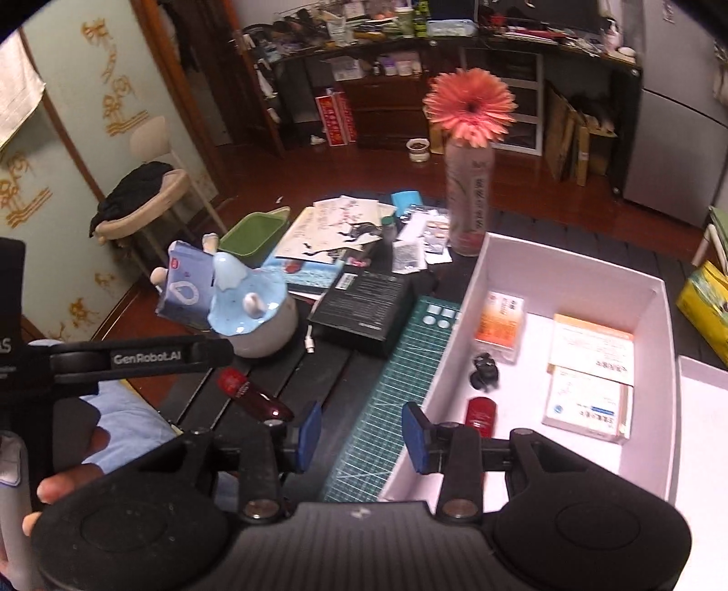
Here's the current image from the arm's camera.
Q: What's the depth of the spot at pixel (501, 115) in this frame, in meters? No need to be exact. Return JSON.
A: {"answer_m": 0.29}
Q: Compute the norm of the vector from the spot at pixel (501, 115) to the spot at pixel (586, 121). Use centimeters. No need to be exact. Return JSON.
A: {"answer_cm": 139}
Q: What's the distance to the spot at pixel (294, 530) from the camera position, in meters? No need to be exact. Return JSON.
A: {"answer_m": 0.05}
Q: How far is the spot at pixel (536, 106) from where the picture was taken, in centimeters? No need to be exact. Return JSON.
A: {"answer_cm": 134}
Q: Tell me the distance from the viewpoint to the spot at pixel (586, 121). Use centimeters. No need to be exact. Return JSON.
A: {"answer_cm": 108}
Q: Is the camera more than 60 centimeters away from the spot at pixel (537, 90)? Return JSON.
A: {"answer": true}
